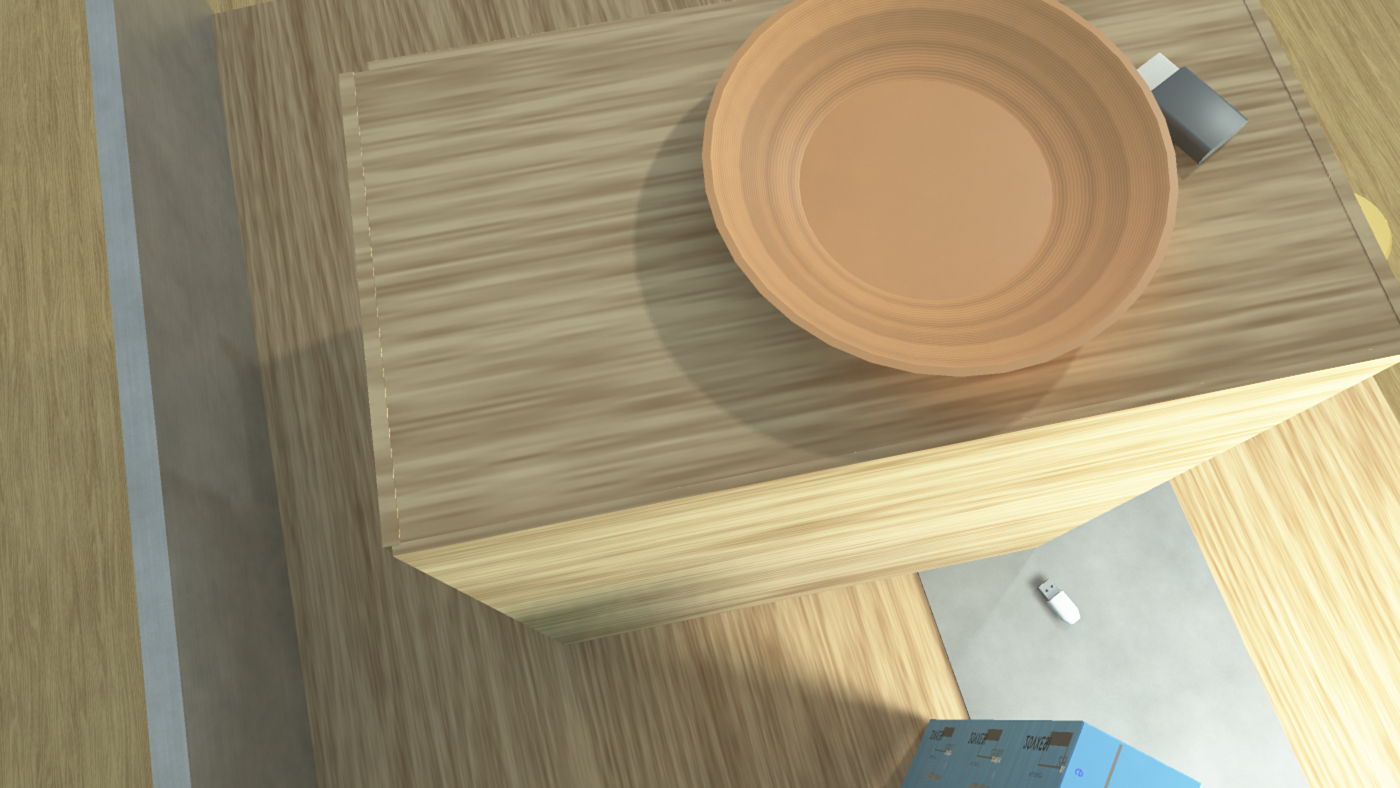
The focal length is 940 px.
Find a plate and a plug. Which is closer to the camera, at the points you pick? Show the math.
Plate: at (940, 178), depth ≈ 35.7 cm
Plug: at (1059, 602), depth ≈ 70.5 cm
Compare the depths: 35.7 < 70.5
Closer to the camera: plate
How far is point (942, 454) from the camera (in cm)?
33.9
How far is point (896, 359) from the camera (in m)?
0.311
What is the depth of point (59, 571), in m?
1.442
